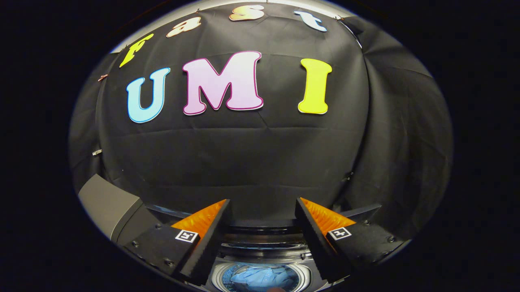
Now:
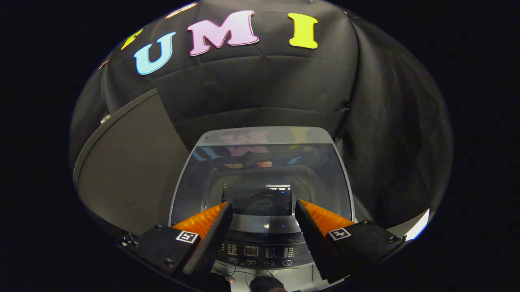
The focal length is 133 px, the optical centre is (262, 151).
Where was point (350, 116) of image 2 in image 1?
[351, 186]
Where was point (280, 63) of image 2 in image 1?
[284, 137]
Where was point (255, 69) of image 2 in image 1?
[256, 145]
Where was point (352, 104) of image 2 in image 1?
[354, 173]
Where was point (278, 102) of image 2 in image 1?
[278, 180]
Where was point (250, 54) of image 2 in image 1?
[252, 125]
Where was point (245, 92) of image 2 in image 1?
[243, 169]
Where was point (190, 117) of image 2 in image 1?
[182, 184]
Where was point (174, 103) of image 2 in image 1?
[166, 166]
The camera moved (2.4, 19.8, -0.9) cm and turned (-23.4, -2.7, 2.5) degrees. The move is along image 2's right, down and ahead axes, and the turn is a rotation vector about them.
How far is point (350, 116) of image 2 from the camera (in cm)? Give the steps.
In image 1: (351, 186)
Lens distortion: too large to triangulate
Depth ≈ 69.5 cm
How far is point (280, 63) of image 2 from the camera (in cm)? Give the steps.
In image 1: (284, 137)
Lens distortion: too large to triangulate
Depth ≈ 51.2 cm
